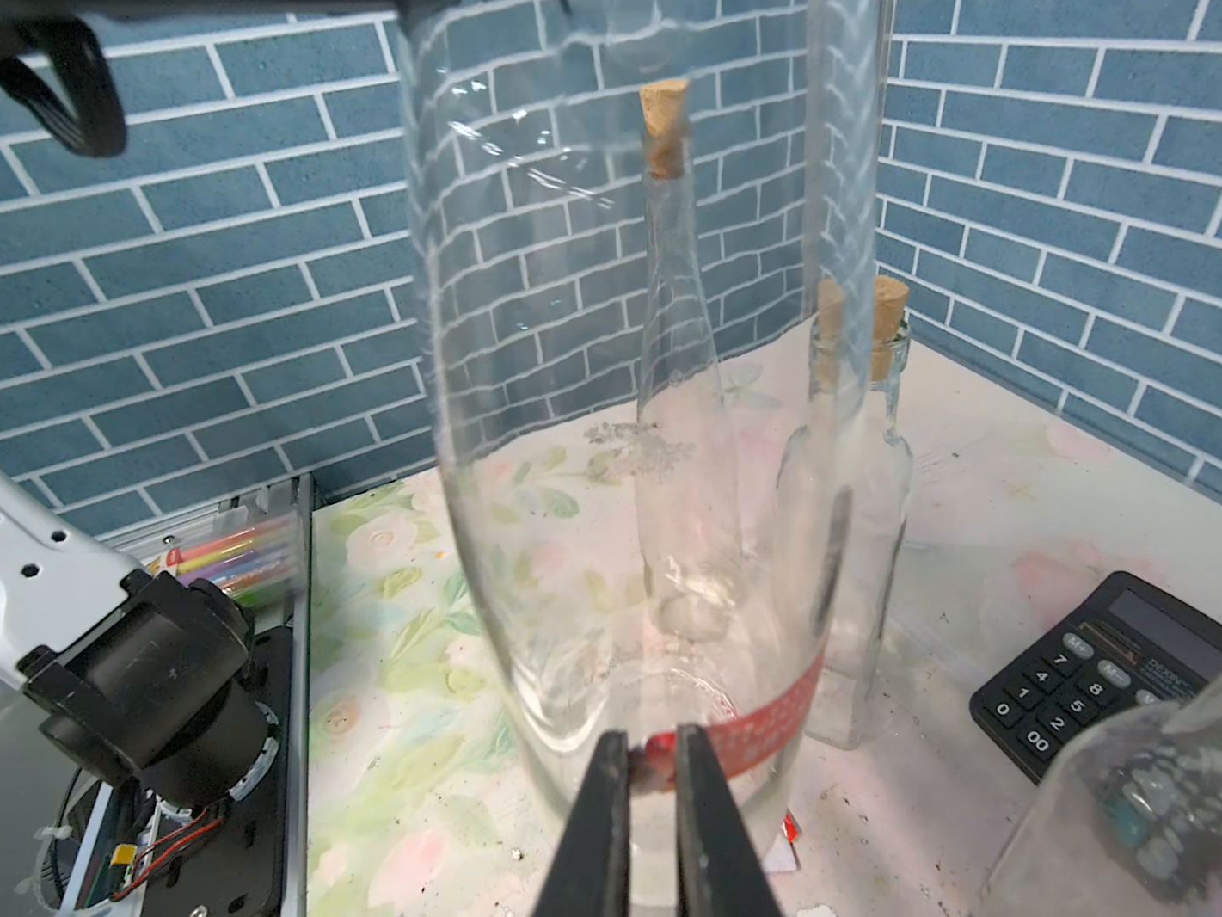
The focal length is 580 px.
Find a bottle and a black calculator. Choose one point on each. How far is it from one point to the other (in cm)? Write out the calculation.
Bottle: pixel (1194, 807), depth ≈ 14.7 cm
Black calculator: pixel (1137, 649), depth ≈ 36.5 cm
Gap across the image ≈ 17.8 cm
Depth gap = 36.5 - 14.7 = 21.8 cm
Distance = √(gap across the image² + depth gap²) = √(17.8² + 21.8²) = 28.1 cm
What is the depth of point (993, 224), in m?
0.62
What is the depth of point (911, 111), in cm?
67.3
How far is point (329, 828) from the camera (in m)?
0.36
